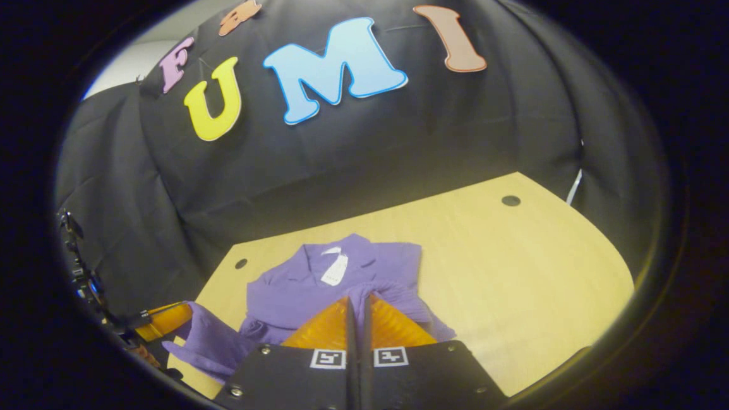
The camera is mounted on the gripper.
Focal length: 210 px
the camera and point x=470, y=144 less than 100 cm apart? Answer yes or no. Yes.
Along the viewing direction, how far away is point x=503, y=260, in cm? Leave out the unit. 30.4
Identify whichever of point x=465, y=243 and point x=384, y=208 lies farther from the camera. point x=384, y=208
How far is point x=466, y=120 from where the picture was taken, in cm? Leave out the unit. 47.2
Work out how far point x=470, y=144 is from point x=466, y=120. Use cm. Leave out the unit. 7.9
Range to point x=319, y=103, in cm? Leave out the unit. 47.2
